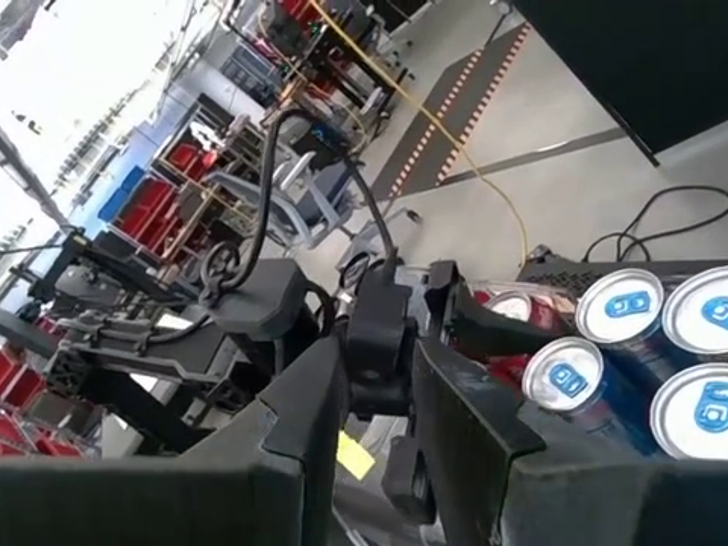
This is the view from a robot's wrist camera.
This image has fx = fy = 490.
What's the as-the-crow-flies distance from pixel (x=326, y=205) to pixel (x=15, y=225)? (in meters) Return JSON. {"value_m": 3.05}
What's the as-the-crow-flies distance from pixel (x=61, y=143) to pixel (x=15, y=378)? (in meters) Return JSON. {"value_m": 2.07}
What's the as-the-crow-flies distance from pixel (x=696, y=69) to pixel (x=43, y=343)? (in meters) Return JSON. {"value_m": 1.86}
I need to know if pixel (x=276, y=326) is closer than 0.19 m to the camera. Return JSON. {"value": false}
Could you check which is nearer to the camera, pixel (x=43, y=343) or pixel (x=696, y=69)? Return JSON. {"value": "pixel (x=43, y=343)"}
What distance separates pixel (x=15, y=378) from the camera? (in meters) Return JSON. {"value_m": 3.81}
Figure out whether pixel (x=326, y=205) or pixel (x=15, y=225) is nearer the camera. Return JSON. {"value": "pixel (x=326, y=205)"}
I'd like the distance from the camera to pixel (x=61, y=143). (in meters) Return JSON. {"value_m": 4.20}
